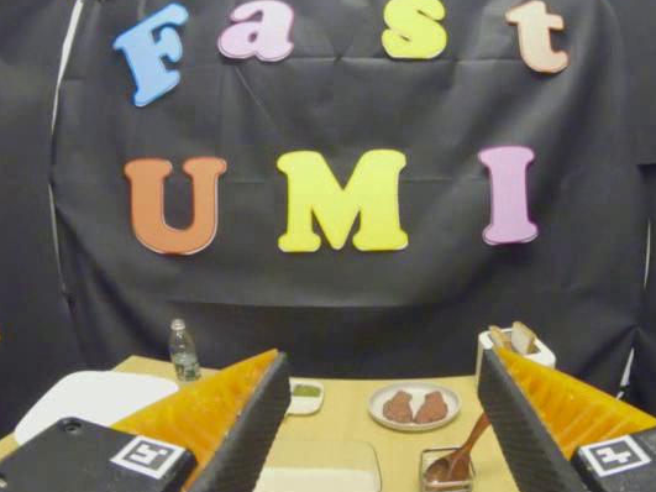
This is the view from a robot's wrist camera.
further back: point (117,436) or point (41,207) = point (41,207)
point (609,35) distance from viewpoint (centimetres) = 94.4
depth at point (350,94) (centimetres) = 105.9
point (594,355) depth (centimetres) = 101.7
point (398,313) distance to camera (centimetres) = 108.9
straight-line distance point (325,367) to point (594,355) (centimetres) = 84.4
viewer distance to point (325,367) (centimetres) = 111.2
